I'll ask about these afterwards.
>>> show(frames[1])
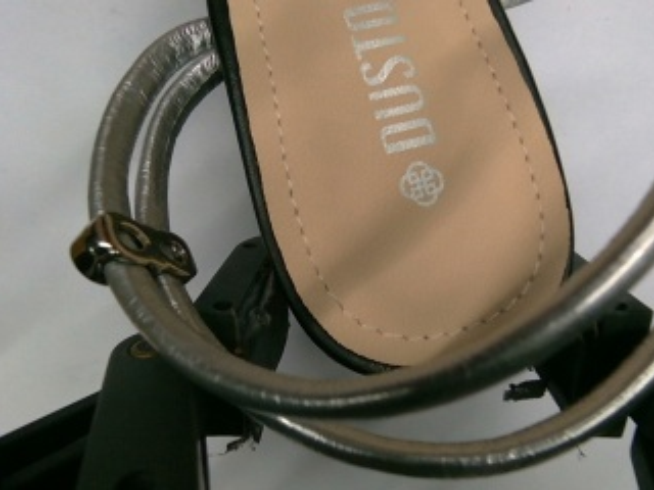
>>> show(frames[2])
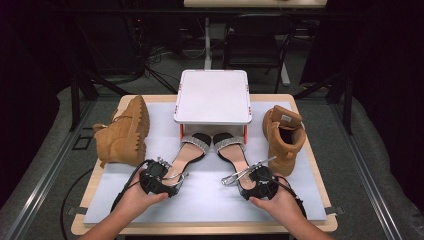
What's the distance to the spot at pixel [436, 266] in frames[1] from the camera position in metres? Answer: 0.070 m
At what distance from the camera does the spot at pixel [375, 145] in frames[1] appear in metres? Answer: 0.073 m
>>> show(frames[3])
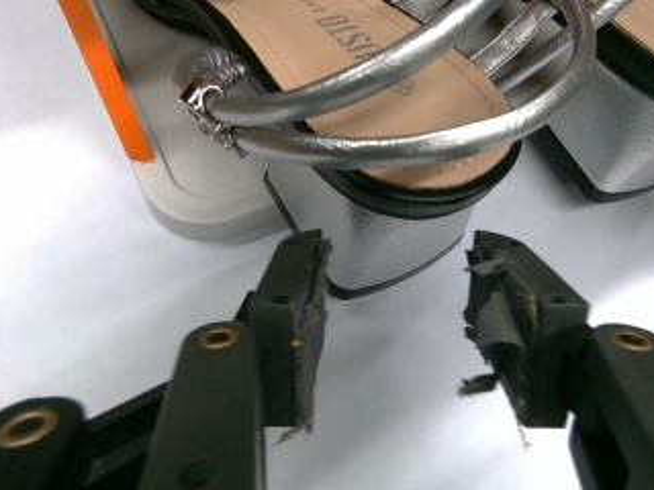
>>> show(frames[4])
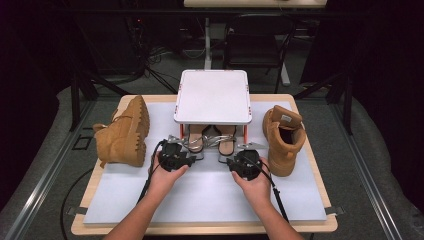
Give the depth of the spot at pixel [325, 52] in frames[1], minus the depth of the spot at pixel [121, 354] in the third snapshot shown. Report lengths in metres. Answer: -0.054 m
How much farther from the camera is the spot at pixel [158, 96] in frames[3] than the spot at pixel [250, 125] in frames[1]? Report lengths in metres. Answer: 0.084 m
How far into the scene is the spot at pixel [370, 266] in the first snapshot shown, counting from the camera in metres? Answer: 0.071 m
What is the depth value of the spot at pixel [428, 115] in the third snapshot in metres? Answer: 0.104 m
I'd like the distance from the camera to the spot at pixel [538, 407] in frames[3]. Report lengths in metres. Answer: 0.073 m
